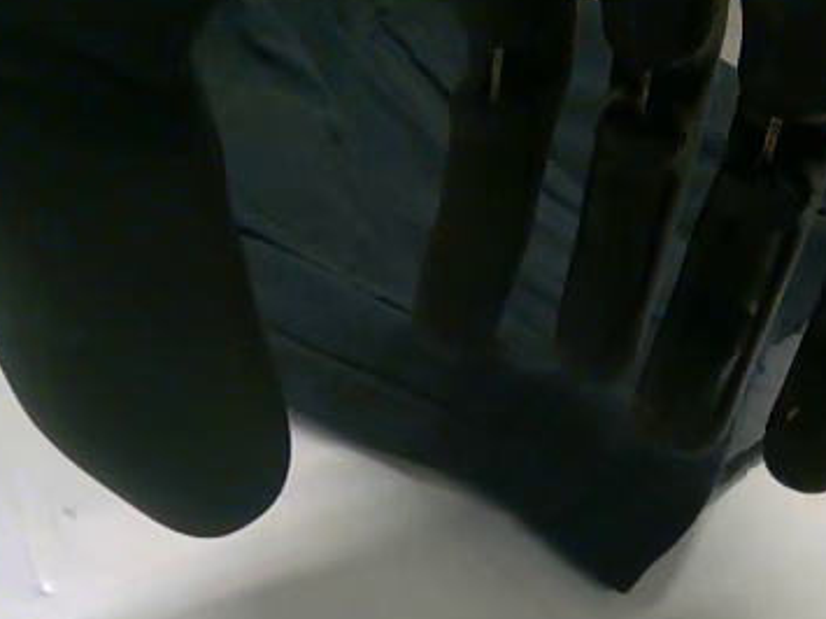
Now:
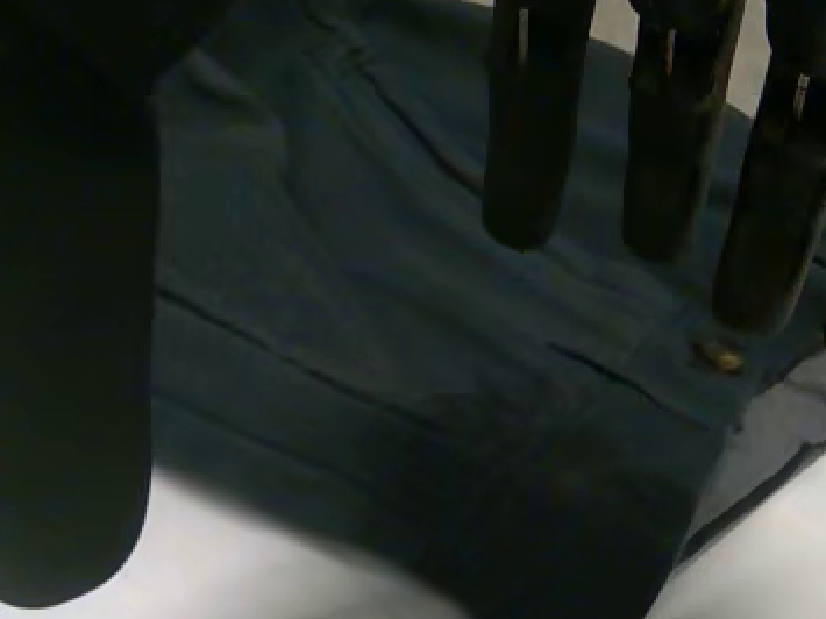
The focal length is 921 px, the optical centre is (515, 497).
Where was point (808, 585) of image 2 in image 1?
out of view
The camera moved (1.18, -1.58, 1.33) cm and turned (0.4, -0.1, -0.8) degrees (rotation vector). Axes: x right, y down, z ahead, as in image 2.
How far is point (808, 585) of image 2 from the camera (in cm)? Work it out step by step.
Match in image 1: out of view, so can't triangulate
Estimated depth ≈ 24.0 cm
